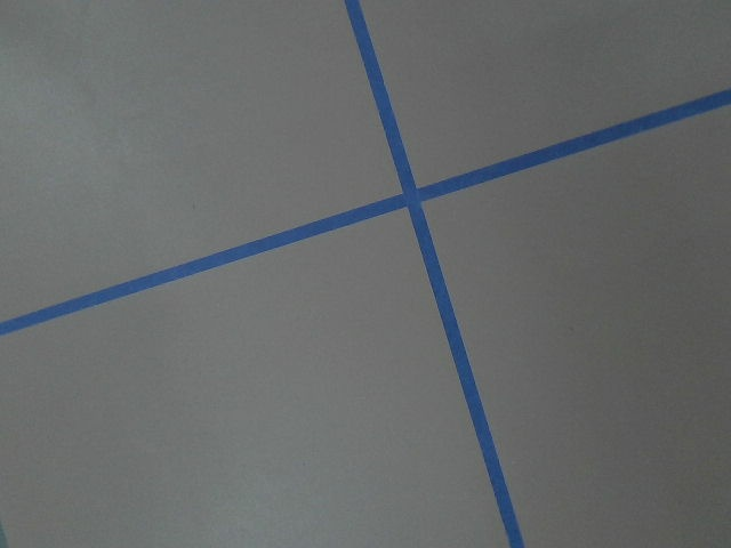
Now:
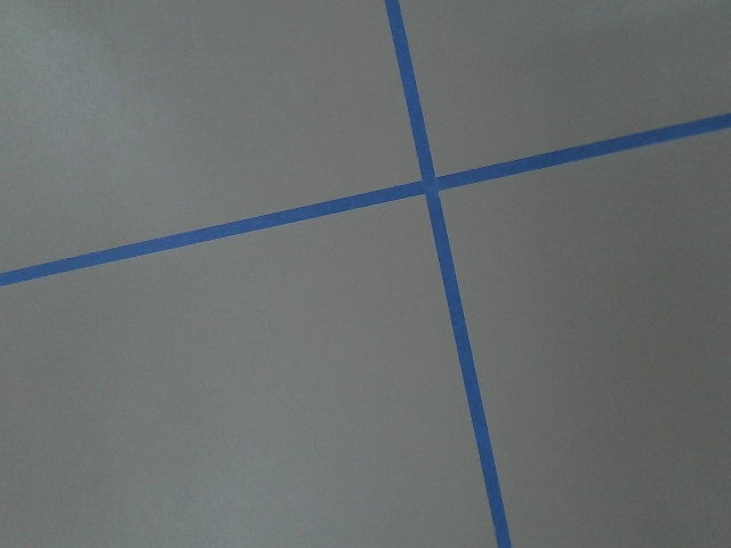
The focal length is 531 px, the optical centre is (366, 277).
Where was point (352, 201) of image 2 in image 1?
[335, 220]
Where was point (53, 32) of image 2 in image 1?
[26, 81]
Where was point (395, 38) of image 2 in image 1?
[362, 51]
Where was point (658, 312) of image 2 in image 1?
[658, 305]
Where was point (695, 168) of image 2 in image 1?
[684, 153]
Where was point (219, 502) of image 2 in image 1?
[233, 531]
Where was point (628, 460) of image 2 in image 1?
[641, 460]
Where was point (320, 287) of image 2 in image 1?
[311, 309]
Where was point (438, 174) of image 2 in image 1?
[418, 185]
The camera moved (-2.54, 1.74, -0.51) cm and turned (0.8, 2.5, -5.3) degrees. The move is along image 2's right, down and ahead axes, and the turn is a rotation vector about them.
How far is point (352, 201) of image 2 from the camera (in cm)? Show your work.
In image 1: (335, 220)
Lens distortion: small
With the camera's turn undone = (335, 220) rotated by (-0.8, -2.5, 5.3) degrees = (317, 224)
Shift in x = 317 − 352 = -35 px
Pixels from centre = 317 − 366 = -49 px
Depth = (focal length × move right − pixels from centre × move ahead) / shift = (531 × (-2.54) − (-49) × (-0.51)) / (-35) = (-1348.74 − 24.99) / (-35) = -1373.73 / (-35) = 39.2 cm
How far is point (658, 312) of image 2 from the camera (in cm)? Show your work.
In image 1: (658, 305)
Lens distortion: small
With the camera's turn undone = (658, 305) rotated by (-0.8, -2.5, 5.3) degrees = (625, 337)
Shift in x = 625 − 658 = -33 px
Pixels from centre = 625 − 366 = 259 px
Depth = (focal length × move right − pixels from centre × move ahead) / shift = (531 × (-2.54) − 259 × (-0.51)) / (-33) = (-1348.74 − (-132.09)) / (-33) = -1216.65 / (-33) = 36.9 cm
